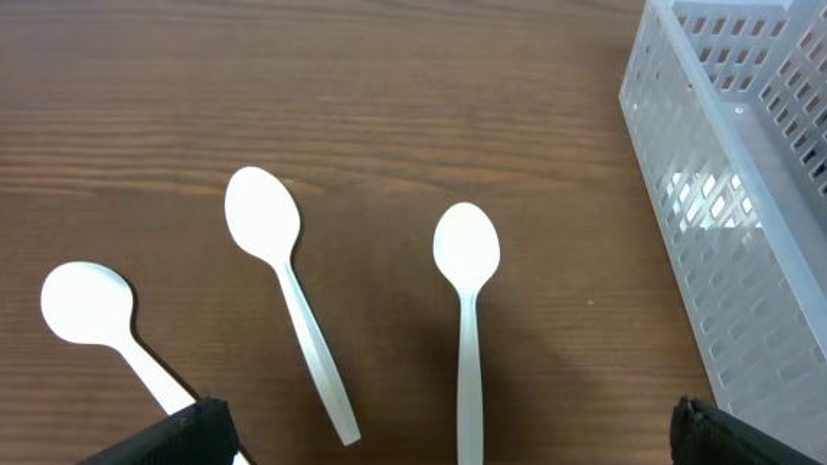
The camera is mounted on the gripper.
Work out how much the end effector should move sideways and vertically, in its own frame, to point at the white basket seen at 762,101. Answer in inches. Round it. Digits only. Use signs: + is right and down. 9, -1
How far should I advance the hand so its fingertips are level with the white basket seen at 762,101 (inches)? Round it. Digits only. 11
